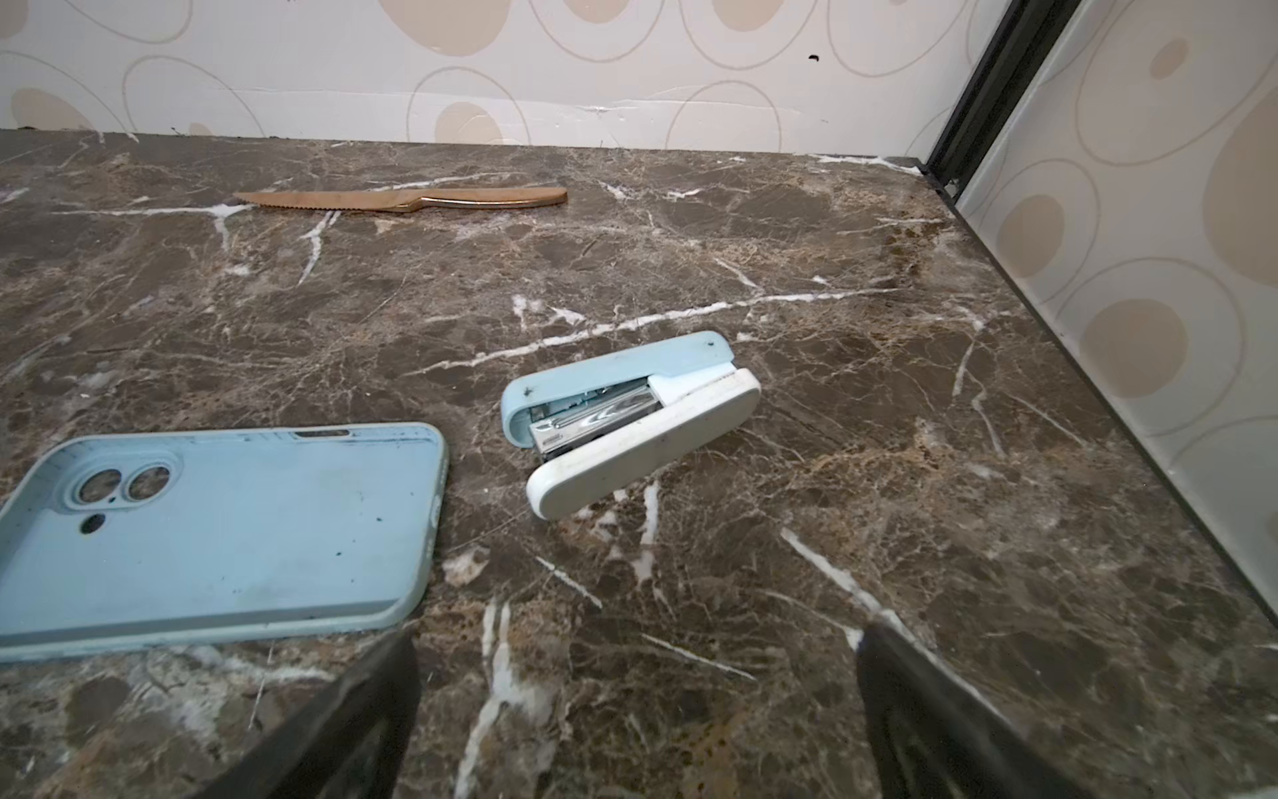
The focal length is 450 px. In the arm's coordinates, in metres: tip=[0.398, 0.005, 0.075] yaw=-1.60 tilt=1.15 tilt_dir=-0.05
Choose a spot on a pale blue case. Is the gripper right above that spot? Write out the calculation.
Pale blue case: pixel (281, 539)
Going straight down, the gripper lands at: (627, 699)
Error right in the picture ≈ -0.129 m
Error up in the picture ≈ 0.047 m
Picture right, in the arm's axes = (cos(yaw), sin(yaw)) = (cos(-1.60), sin(-1.60)) = (-0.029, -1.000)
Picture up, in the arm's axes = (-sin(yaw), cos(yaw)) = (1.000, -0.029)
Move = error right × picture right + error up × picture up = -0.129 × (-0.029, -1.000) + 0.047 × (1.000, -0.029) = (0.051, 0.128) m
Target = tip + move = (0.398, 0.005) + (0.051, 0.128) = (0.449, 0.133) m
Distance to move = √(0.051² + 0.128²) = 0.138 m
Lined up (within 0.02 m)? 0.138 ≥ 0.02, so no
